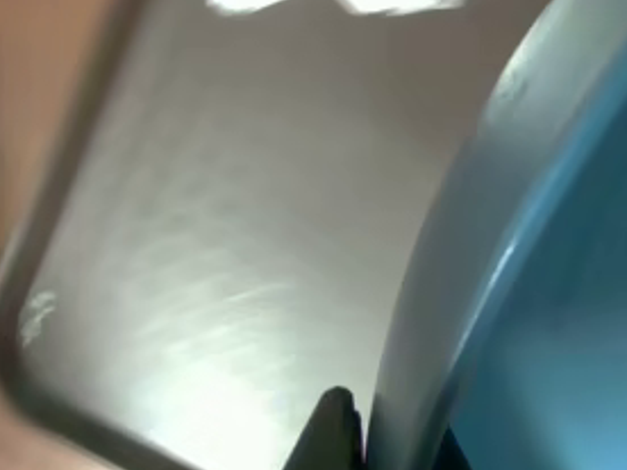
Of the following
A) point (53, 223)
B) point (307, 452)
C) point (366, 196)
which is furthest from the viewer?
point (53, 223)

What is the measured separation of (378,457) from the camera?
0.076m

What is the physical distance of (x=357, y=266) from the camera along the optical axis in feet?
1.169

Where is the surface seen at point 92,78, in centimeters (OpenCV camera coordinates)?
(-10.9, -7.8, 36.6)

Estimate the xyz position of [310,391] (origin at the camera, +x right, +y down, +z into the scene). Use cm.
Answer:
(-0.1, 7.6, 36.9)

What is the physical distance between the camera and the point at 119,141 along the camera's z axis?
368 mm

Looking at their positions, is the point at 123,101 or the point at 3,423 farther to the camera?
the point at 3,423

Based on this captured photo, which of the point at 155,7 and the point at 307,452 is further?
the point at 155,7

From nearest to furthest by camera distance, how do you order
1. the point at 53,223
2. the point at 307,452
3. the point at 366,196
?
1. the point at 307,452
2. the point at 366,196
3. the point at 53,223

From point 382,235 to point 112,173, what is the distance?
0.451 feet

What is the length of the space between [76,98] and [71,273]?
8.8 centimetres

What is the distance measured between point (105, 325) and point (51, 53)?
0.456ft

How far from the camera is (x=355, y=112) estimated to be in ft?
1.134

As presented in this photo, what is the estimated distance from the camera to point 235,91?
13.96 inches

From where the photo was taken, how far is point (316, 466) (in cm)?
7.8

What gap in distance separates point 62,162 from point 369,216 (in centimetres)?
15.6

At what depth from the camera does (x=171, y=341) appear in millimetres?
379

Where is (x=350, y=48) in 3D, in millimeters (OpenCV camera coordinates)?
(18, -88, 342)

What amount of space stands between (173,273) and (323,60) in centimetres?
12.9

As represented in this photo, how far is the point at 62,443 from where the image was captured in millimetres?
398

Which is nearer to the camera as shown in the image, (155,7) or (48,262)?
(155,7)

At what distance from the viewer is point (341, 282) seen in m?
0.359
